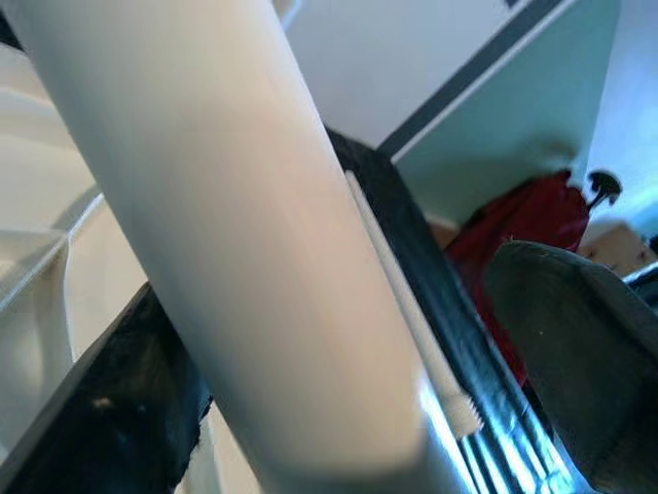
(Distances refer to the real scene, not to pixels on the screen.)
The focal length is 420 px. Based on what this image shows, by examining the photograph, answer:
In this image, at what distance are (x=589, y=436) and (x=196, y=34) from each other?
0.088 metres

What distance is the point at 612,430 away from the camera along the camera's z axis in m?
0.065

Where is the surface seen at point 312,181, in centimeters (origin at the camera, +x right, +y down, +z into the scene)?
(-0.3, -1.0, 6.4)

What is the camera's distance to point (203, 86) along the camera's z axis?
0.193 ft

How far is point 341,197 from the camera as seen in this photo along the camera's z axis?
2.73 inches

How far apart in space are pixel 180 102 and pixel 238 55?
1.2cm

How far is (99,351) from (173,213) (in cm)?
2.4

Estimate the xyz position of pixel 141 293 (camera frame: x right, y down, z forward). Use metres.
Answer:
(-0.033, 0.009, 0.073)

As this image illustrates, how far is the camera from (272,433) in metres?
0.062

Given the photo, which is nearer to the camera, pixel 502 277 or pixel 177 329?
pixel 177 329

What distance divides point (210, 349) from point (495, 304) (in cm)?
6.8

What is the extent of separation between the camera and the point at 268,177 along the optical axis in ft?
0.197

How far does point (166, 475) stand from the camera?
63 mm

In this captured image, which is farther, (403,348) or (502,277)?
(502,277)

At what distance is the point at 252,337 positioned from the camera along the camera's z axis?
59 mm

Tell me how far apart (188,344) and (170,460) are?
0.018m

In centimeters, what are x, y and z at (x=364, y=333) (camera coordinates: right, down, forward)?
(0.5, 1.3, 6.2)

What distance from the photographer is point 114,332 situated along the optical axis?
0.064m

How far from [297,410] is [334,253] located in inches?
0.91

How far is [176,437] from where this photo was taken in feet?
0.209

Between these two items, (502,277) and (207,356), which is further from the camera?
(502,277)
